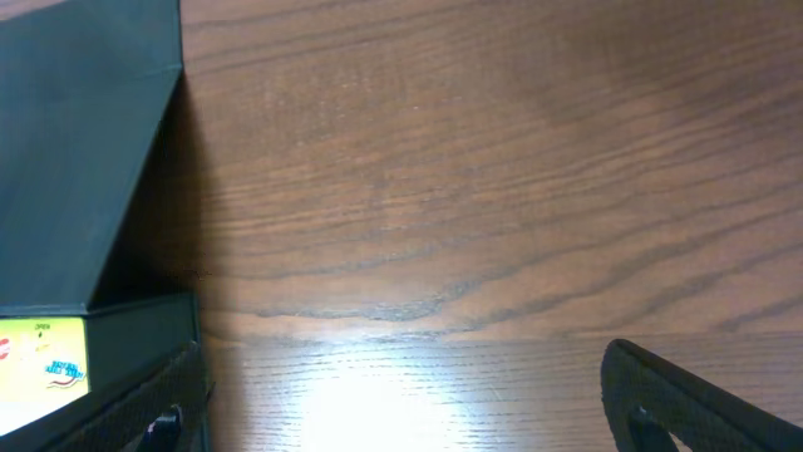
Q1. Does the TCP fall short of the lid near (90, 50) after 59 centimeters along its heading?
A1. No.

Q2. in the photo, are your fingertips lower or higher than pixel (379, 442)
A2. Higher.

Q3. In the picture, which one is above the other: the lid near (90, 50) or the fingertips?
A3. The lid near (90, 50).

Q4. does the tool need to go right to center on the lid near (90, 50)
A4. No.

